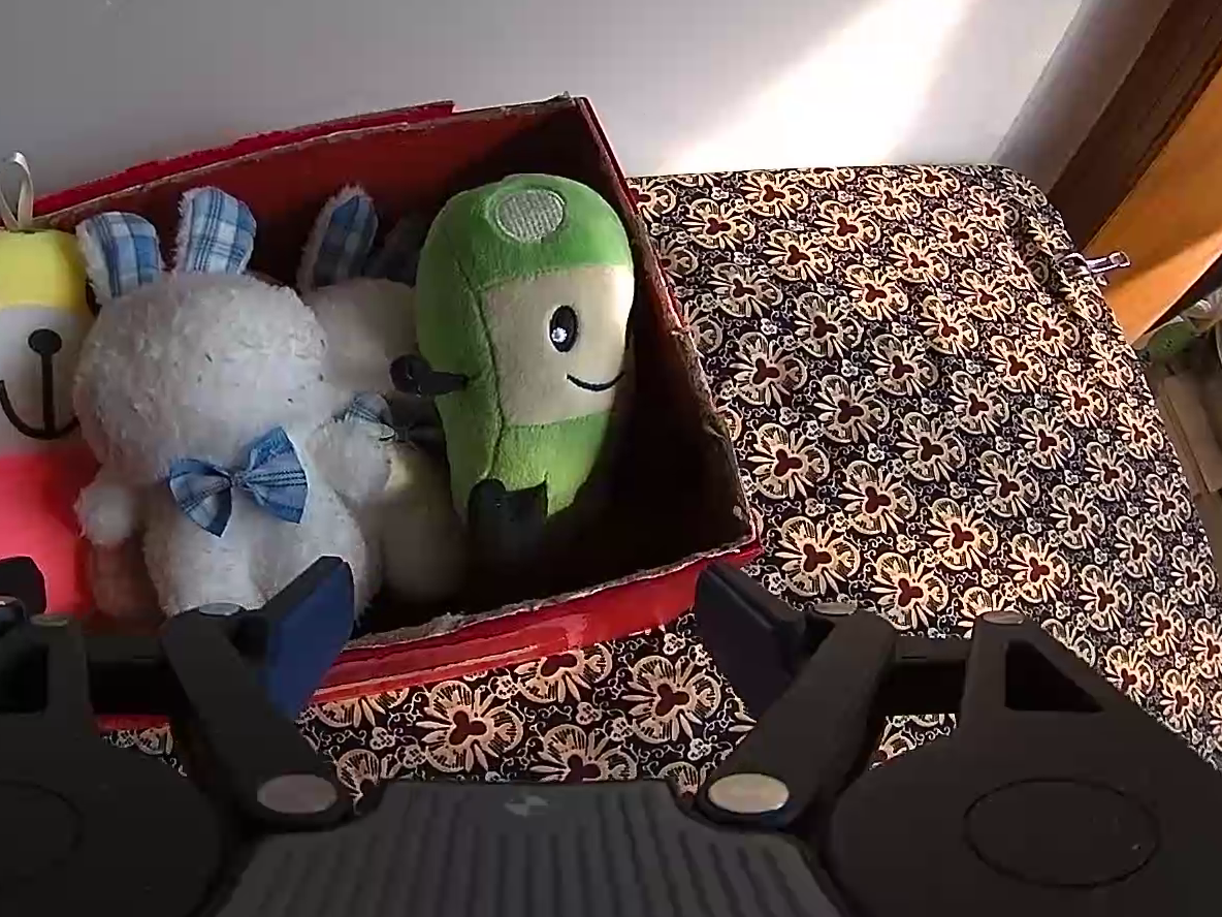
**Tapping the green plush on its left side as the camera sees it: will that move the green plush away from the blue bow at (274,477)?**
Yes

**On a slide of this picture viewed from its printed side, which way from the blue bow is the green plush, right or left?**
Right

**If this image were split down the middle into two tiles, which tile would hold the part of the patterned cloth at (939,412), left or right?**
Right

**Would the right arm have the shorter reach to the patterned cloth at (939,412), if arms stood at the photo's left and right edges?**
Yes

